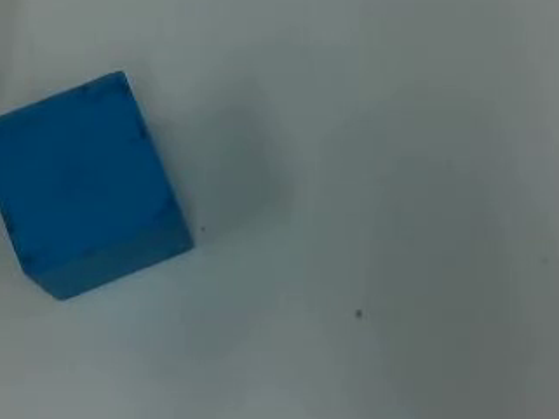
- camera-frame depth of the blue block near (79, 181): 311 millimeters.
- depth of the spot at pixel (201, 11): 383 millimeters.
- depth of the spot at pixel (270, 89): 375 millimeters.
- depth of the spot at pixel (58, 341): 351 millimeters.
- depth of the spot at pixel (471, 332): 350 millimeters.
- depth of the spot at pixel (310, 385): 346 millimeters.
